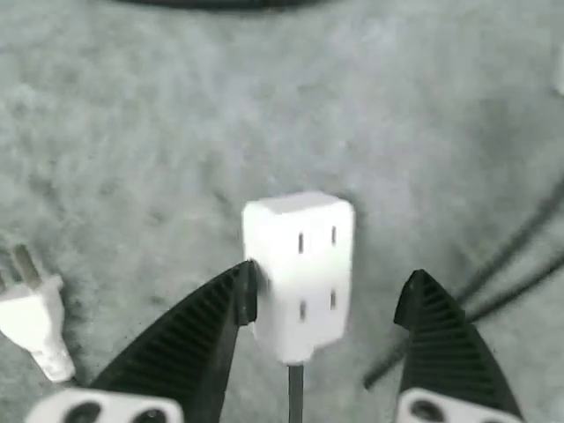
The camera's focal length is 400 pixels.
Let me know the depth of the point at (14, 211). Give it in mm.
about 127 millimeters

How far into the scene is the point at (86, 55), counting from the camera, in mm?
about 111 millimeters

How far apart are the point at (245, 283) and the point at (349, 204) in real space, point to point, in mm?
about 40 millimeters

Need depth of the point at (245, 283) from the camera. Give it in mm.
about 117 millimeters

